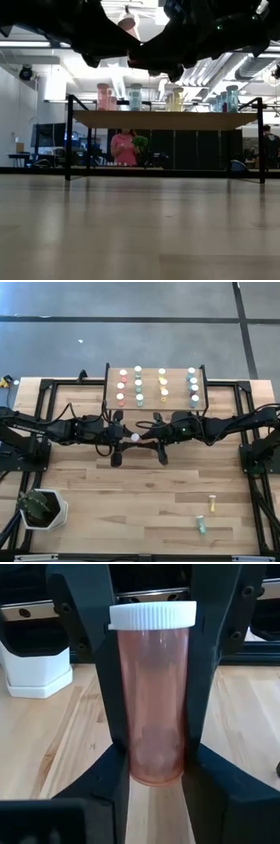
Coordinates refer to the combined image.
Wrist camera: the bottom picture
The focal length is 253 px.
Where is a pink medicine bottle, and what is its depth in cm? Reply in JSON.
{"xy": [151, 697], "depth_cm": 8.4}
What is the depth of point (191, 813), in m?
0.083
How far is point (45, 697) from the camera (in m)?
0.453
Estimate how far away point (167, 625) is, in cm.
7.5
